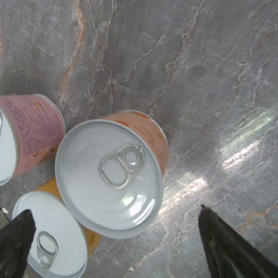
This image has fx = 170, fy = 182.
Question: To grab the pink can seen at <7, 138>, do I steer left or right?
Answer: left

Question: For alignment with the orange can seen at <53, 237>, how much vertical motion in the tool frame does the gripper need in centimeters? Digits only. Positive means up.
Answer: -5.6

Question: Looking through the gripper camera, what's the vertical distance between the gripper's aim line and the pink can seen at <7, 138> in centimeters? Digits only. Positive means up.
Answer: 1.4

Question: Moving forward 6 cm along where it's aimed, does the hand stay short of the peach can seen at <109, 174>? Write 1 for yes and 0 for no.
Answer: 0

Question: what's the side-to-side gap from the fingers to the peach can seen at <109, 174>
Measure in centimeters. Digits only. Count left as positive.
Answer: 0.4

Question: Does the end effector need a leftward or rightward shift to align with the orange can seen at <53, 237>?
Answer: left

